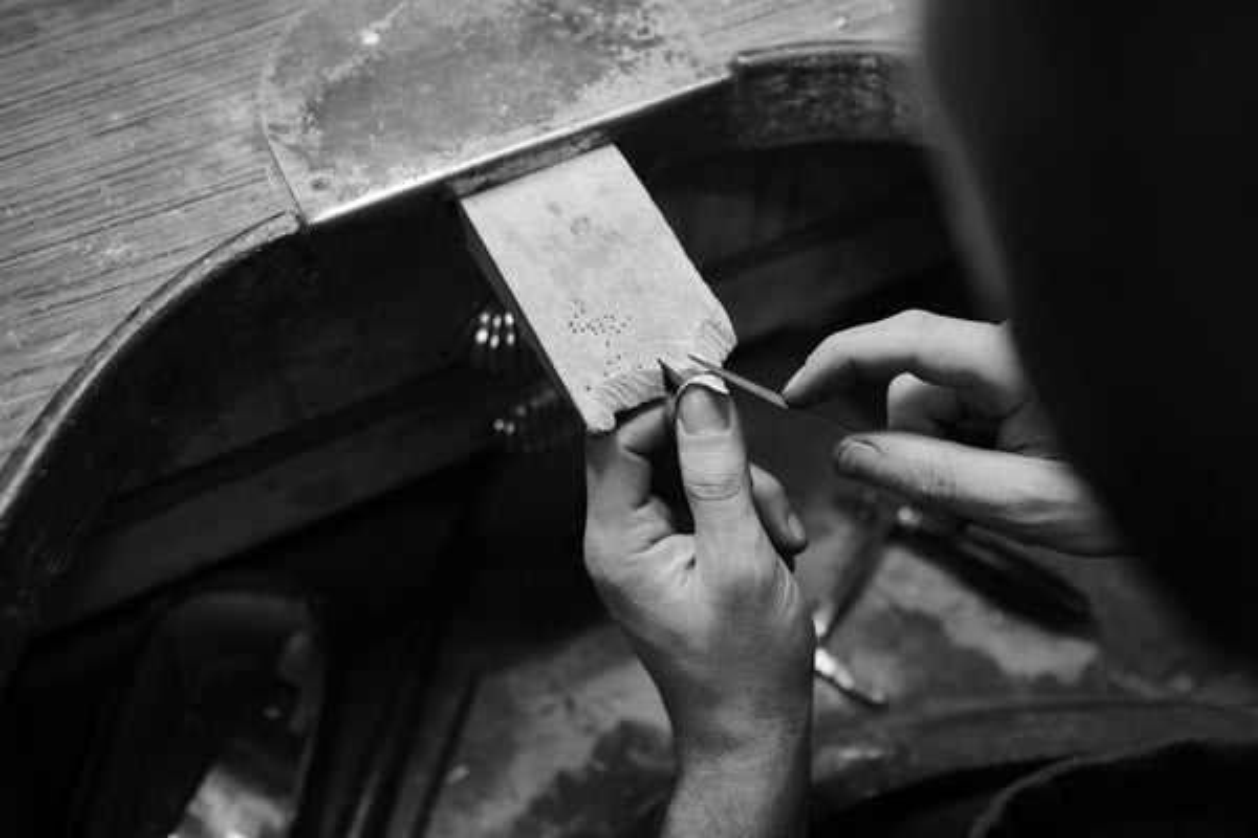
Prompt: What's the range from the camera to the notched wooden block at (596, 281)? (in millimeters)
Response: I'd estimate 632 millimeters.

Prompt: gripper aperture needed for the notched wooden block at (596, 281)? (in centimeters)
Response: roughly 6 centimeters

